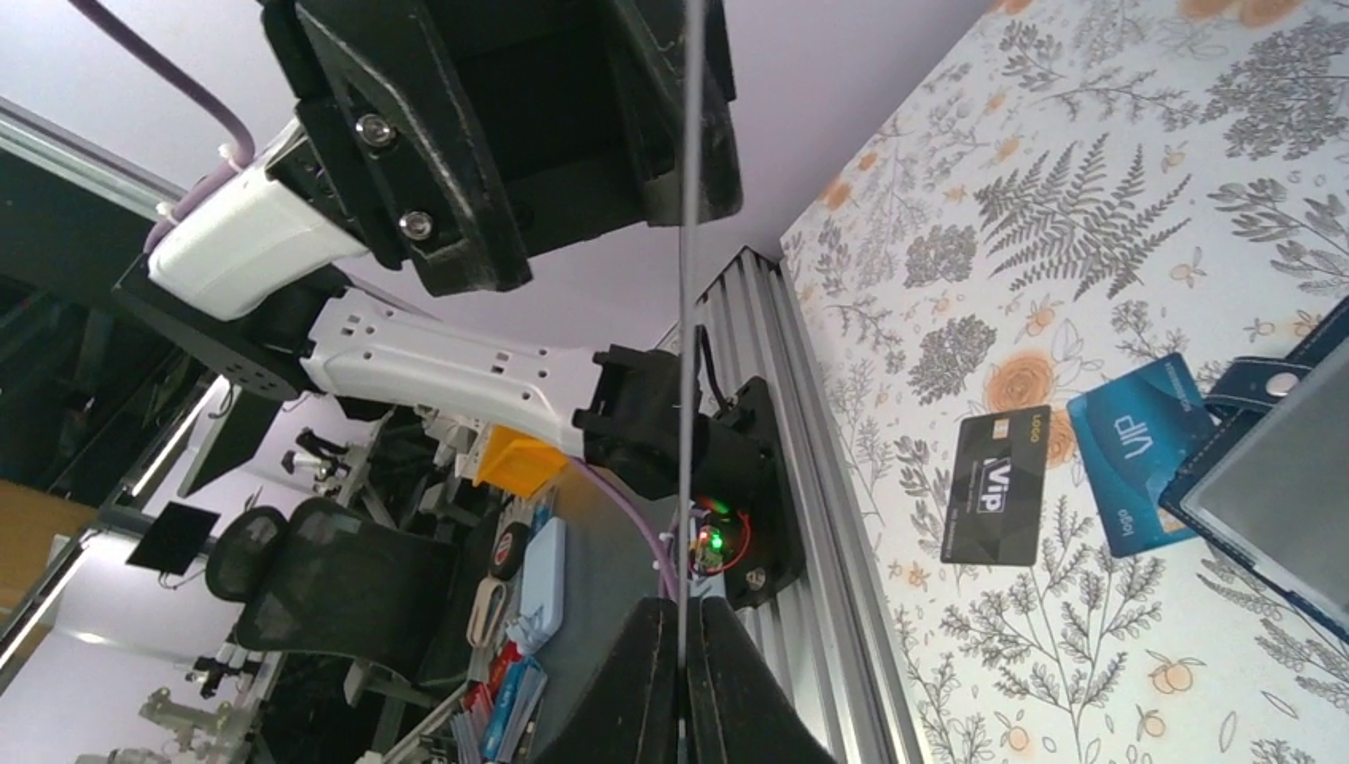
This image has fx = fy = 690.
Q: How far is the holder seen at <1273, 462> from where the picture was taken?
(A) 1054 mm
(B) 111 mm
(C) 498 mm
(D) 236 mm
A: (D) 236 mm
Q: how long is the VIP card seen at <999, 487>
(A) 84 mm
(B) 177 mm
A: (A) 84 mm
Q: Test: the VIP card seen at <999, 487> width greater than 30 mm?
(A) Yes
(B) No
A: (A) Yes
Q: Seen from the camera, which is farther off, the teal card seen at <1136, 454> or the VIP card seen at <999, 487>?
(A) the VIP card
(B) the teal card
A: (A) the VIP card
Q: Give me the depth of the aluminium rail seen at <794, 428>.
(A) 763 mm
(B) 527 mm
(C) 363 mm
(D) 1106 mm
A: (B) 527 mm
